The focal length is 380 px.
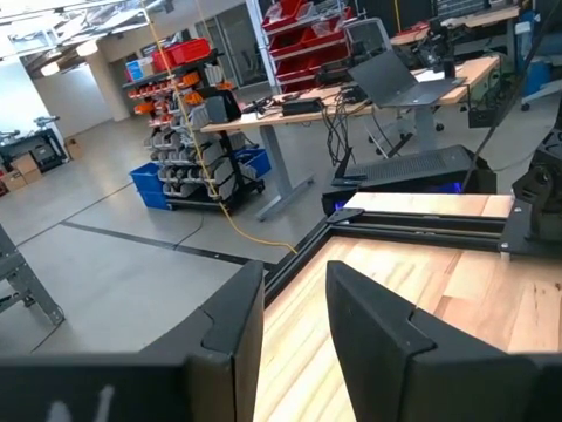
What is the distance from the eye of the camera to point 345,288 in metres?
0.088

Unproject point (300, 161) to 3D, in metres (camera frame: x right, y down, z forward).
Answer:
(0.192, -0.511, 3.917)

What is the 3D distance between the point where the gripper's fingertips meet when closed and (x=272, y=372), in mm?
446

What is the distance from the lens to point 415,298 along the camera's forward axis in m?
0.562

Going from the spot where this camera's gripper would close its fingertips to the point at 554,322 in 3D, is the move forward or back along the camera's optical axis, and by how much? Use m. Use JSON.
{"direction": "forward", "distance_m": 0.351}

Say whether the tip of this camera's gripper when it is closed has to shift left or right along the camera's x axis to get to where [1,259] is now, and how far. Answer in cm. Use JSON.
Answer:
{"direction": "left", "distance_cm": 170.1}

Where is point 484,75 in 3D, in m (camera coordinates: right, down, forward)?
(1.039, -0.694, 1.984)

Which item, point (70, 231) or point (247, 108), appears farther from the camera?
point (70, 231)

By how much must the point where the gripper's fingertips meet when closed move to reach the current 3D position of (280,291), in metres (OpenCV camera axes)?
(-0.007, 0.121, 0.557)

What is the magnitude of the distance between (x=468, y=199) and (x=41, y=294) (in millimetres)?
2605

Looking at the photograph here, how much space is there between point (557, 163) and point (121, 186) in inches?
207.48

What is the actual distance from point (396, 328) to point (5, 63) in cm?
706.8

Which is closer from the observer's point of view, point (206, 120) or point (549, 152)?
point (549, 152)

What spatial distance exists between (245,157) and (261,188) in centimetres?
34.4

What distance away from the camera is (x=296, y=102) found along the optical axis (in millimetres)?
2369

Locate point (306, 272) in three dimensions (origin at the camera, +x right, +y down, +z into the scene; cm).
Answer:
(4.5, 11.3, 69.9)

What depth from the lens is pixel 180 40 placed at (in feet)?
10.327

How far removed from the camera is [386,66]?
6.719 feet

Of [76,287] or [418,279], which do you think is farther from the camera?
[76,287]

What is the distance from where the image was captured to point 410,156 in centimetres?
148.4

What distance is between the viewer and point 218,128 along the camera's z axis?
277.2 centimetres

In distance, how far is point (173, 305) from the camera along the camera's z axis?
2.315 m

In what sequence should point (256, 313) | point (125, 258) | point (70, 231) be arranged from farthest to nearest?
point (70, 231), point (125, 258), point (256, 313)

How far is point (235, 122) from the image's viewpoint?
2681 mm

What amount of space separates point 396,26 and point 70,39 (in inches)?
180.50

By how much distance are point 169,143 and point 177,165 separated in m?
0.243

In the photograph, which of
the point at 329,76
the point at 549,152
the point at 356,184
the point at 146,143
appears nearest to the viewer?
the point at 549,152
